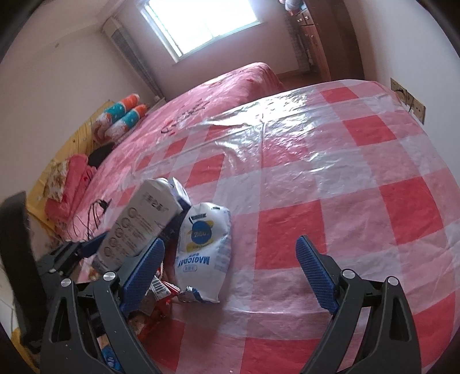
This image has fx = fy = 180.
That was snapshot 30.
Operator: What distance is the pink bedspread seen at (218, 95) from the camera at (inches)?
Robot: 32.8 inches.
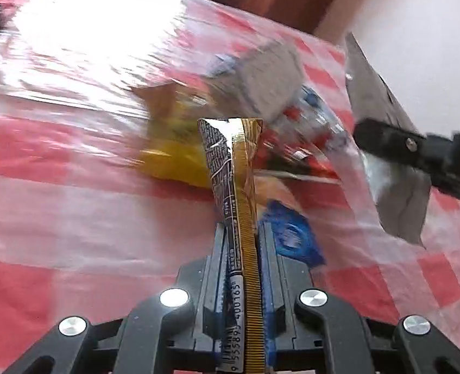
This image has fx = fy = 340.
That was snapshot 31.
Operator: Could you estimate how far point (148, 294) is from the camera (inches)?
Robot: 6.3 inches.
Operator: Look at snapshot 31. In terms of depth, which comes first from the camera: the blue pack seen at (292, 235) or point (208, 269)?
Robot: Point (208, 269).
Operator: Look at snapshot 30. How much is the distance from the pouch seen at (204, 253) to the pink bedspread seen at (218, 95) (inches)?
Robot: 35.0 inches.
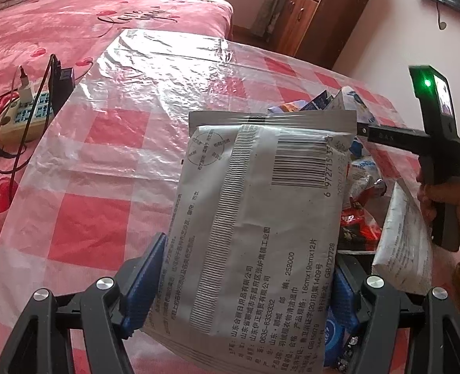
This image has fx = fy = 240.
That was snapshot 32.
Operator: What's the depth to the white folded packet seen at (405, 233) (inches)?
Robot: 6.2 inches.
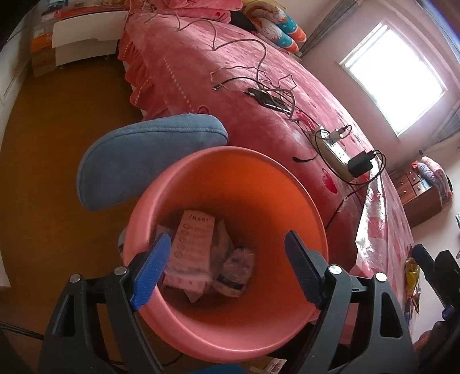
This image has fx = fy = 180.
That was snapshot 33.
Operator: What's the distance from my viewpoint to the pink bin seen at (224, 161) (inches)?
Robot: 7.4 inches.
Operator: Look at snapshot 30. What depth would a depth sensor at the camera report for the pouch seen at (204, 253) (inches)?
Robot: 5.3 inches.
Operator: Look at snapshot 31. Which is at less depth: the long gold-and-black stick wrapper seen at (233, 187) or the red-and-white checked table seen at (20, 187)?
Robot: The long gold-and-black stick wrapper.
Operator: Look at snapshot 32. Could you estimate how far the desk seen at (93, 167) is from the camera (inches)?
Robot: 6.9 inches.
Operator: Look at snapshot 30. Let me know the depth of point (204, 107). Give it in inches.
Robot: 30.4 inches.
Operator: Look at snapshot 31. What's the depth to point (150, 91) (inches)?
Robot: 8.8 inches.
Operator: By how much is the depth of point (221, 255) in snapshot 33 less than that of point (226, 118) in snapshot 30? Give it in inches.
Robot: 2.6 inches.
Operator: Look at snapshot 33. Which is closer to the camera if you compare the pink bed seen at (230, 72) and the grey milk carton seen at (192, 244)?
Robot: The grey milk carton.
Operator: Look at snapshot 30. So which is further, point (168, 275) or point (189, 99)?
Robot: Point (189, 99).
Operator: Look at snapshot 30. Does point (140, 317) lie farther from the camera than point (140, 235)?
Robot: No.
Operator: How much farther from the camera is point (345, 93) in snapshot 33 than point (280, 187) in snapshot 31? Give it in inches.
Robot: 66.0 inches.
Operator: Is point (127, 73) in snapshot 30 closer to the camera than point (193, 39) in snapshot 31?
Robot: No.
